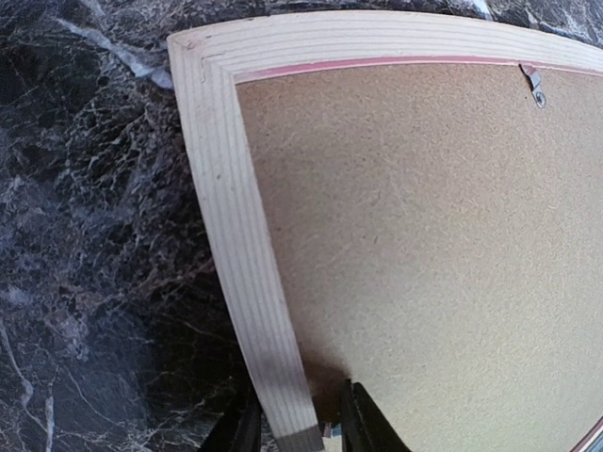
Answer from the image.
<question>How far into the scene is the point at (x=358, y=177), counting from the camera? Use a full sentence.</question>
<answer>Relative to the camera, the point at (x=358, y=177) sits at a depth of 9.3cm.</answer>
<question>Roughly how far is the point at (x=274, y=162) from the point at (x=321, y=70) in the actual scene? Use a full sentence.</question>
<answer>The real-world distance between the point at (x=274, y=162) and the point at (x=321, y=70) is approximately 3.1cm.</answer>
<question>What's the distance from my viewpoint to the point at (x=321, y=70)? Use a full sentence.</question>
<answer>The point at (x=321, y=70) is at a depth of 8.7cm.</answer>
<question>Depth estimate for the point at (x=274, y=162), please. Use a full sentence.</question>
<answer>The point at (x=274, y=162) sits 8.8cm from the camera.</answer>
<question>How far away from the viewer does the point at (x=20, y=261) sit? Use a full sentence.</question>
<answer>The z-distance from the camera to the point at (x=20, y=261) is 7.8cm.</answer>
